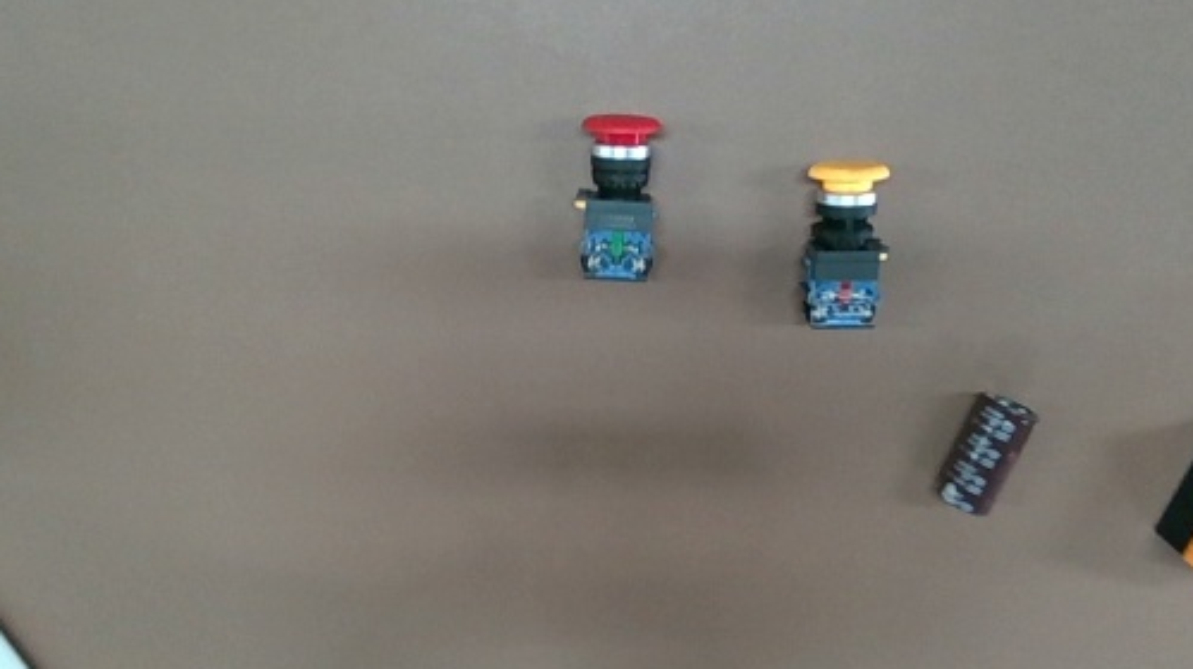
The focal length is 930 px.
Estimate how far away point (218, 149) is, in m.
0.472
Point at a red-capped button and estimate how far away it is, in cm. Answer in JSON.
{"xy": [618, 130], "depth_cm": 43.6}
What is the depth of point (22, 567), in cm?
55.8
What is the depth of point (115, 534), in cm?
54.8
